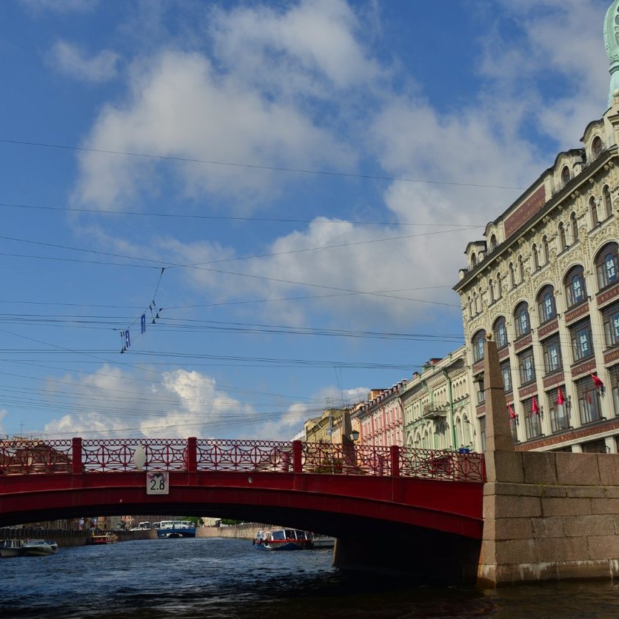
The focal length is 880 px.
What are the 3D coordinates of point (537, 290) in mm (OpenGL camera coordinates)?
(14688, 1213, -56910)

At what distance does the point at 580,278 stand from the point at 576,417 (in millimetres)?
8231

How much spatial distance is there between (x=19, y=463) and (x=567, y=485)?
59.5ft

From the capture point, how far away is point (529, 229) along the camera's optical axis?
57827 millimetres

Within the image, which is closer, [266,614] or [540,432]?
[266,614]

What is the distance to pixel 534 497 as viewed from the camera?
1152 inches

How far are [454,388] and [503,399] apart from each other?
159 ft

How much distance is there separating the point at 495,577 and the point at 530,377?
31.9 metres

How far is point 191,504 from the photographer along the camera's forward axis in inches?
1261

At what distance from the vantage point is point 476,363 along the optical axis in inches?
2665

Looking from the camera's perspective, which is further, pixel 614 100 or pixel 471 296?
pixel 471 296

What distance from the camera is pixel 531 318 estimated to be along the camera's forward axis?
57.8 meters

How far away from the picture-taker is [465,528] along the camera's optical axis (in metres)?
29.6

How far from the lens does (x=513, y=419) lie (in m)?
60.9

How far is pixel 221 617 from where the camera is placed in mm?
27141

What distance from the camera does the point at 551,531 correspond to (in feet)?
95.7

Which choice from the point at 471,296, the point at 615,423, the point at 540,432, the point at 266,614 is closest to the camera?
the point at 266,614

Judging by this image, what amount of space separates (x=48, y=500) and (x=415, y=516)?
480 inches

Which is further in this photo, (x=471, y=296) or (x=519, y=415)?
(x=471, y=296)

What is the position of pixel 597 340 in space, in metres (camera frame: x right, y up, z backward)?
(16.01, -1.71, -49.36)

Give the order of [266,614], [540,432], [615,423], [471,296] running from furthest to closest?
[471,296], [540,432], [615,423], [266,614]

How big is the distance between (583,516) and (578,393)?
23789 millimetres

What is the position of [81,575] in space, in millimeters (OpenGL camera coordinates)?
(-14154, -16549, -54134)
